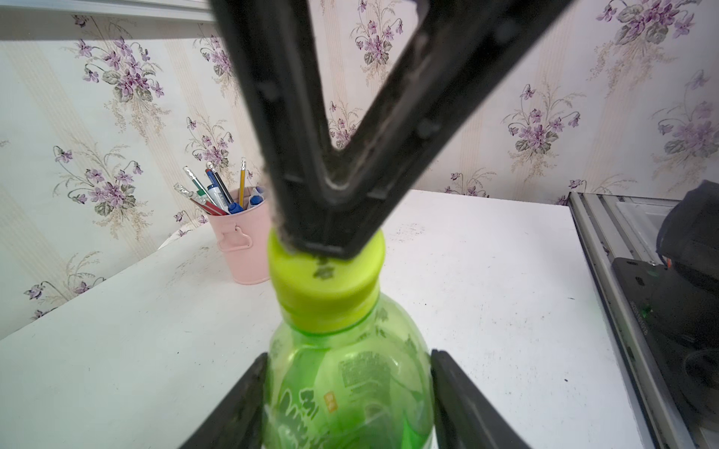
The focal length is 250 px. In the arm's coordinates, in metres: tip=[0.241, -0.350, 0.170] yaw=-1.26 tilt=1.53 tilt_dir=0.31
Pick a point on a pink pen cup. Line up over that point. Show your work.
Pink pen cup: at (245, 248)
Where the gripper would land: (355, 363)
Gap right in the image ~ -0.163 m
Gap up in the image ~ 0.237 m
Image right, in the arm's axes = (cos(yaw), sin(yaw)) = (cos(-1.26), sin(-1.26)) = (0.306, -0.952)
Image up, in the arm's axes = (-sin(yaw), cos(yaw)) = (0.952, 0.306)
Move = gap right * image right + gap up * image up = -0.163 * (0.306, -0.952) + 0.237 * (0.952, 0.306) = (0.176, 0.228) m
Goal = tip + move = (0.241, -0.350) + (0.176, 0.228) = (0.417, -0.122) m
Distance to move = sqrt(0.176**2 + 0.228**2) = 0.288 m
Lined up already (within 0.02 m)? 0.288 >= 0.02, so no
